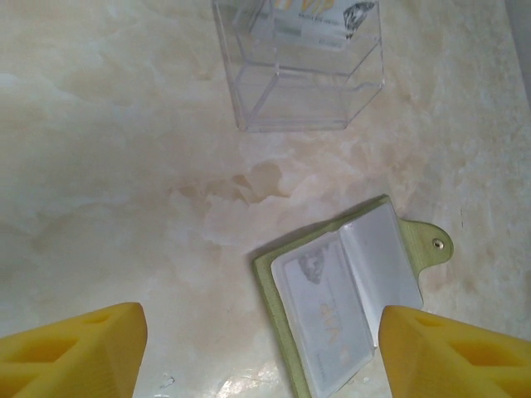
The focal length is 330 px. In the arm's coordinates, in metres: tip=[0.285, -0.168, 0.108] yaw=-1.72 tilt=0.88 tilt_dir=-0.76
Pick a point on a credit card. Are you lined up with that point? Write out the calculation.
Credit card: at (325, 311)
Going straight down, the gripper lands at: (157, 300)
Gap right in the picture ≈ 0.111 m
Gap up in the picture ≈ -0.010 m
Picture right, in the arm's axes = (cos(yaw), sin(yaw)) = (cos(-1.72), sin(-1.72)) = (-0.149, -0.989)
Picture up, in the arm's axes = (-sin(yaw), cos(yaw)) = (0.989, -0.149)
Move = gap right × picture right + gap up × picture up = 0.111 × (-0.149, -0.989) + (-0.010) × (0.989, -0.149) = (-0.026, -0.108) m
Target = tip + move = (0.285, -0.168) + (-0.026, -0.108) = (0.259, -0.276) m
Length of the move = √((-0.026)² + (-0.108)²) = 0.111 m
Lined up (within 0.02 m)? 0.111 ≥ 0.02, so no
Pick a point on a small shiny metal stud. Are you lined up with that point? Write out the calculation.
Small shiny metal stud: at (437, 243)
Going straight down, the gripper lands at: (157, 300)
Gap right in the picture ≈ 0.235 m
Gap up in the picture ≈ 0.041 m
Picture right, in the arm's axes = (cos(yaw), sin(yaw)) = (cos(-1.72), sin(-1.72)) = (-0.149, -0.989)
Picture up, in the arm's axes = (-sin(yaw), cos(yaw)) = (0.989, -0.149)
Move = gap right × picture right + gap up × picture up = 0.235 × (-0.149, -0.989) + 0.041 × (0.989, -0.149) = (0.006, -0.239) m
Target = tip + move = (0.285, -0.168) + (0.006, -0.239) = (0.291, -0.407) m
Length of the move = √(0.006² + (-0.239)²) = 0.239 m
Lined up (within 0.02 m)? 0.239 ≥ 0.02, so no
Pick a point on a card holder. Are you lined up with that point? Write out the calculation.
Card holder: at (349, 302)
Going straight down, the gripper lands at: (157, 300)
Gap right in the picture ≈ 0.133 m
Gap up in the picture ≈ -0.005 m
Picture right, in the arm's axes = (cos(yaw), sin(yaw)) = (cos(-1.72), sin(-1.72)) = (-0.149, -0.989)
Picture up, in the arm's axes = (-sin(yaw), cos(yaw)) = (0.989, -0.149)
Move = gap right × picture right + gap up × picture up = 0.133 × (-0.149, -0.989) + (-0.005) × (0.989, -0.149) = (-0.025, -0.131) m
Target = tip + move = (0.285, -0.168) + (-0.025, -0.131) = (0.260, -0.299) m
Length of the move = √((-0.025)² + (-0.131)²) = 0.133 m
Lined up (within 0.02 m)? 0.133 ≥ 0.02, so no
